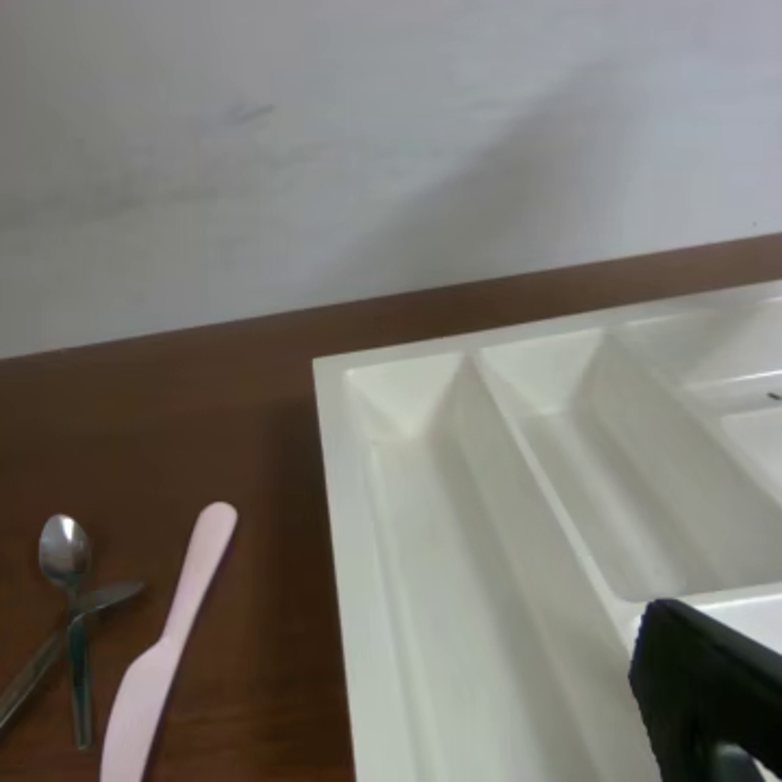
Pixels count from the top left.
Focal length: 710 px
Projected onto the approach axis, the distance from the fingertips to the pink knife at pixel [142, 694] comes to fourteen centimetres.
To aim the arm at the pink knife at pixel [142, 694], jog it seven centimetres left and eighteen centimetres down.
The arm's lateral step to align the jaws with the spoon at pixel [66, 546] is thirteen centimetres left.
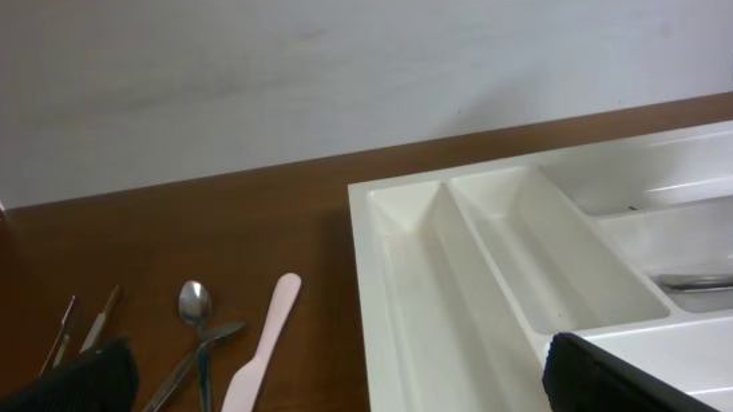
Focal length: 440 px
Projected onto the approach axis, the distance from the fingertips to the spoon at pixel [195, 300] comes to twenty-two centimetres.
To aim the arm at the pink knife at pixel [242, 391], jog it seven centimetres left and eighteen centimetres down.
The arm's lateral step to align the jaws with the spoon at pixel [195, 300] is thirteen centimetres left.
